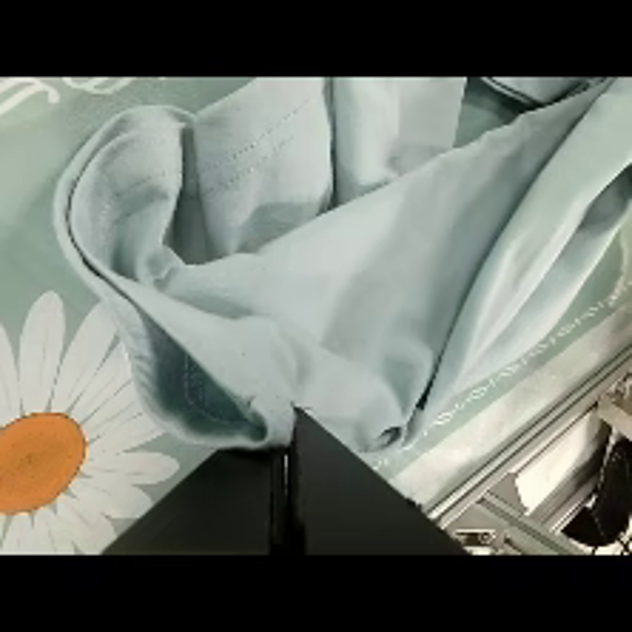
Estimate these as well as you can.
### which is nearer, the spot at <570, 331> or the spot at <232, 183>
The spot at <232, 183>.

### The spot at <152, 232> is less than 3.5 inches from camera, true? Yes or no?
No.

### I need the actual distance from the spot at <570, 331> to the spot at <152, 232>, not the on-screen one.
Roughly 15.1 inches.

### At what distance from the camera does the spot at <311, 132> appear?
Roughly 9.7 inches.

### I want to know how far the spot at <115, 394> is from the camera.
Roughly 9.3 inches.

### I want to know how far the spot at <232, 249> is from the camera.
Roughly 9.5 inches.

